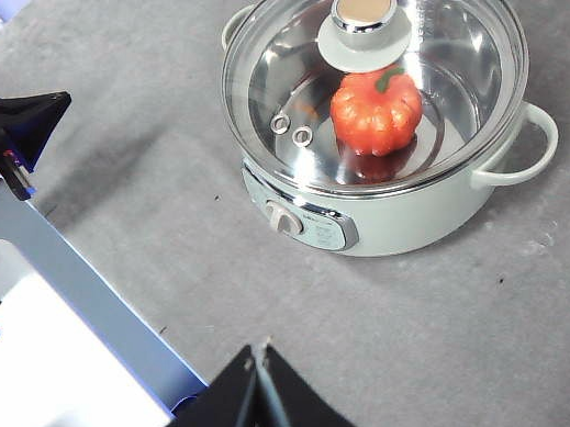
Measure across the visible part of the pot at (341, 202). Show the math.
Real size ≈ 25.0 cm
Edges: (231, 127), (556, 127)
Size in the image = 556 - 231 = 325 px
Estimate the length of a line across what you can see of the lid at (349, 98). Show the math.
Real size ≈ 23.6 cm
Edges: (224, 98), (521, 98)
Size in the image = 521 - 224 = 297 px
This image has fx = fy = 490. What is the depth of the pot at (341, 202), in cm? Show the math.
Distance = focal length * real size / size in the image = 490 * 25.0 / 325 = 37.7 cm
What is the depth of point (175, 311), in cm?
51.6
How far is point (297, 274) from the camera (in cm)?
50.0
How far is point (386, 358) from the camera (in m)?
0.450
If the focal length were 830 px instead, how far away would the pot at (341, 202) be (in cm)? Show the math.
Distance = focal length * real size / size in the image = 830 * 25.0 / 325 = 63.8 cm
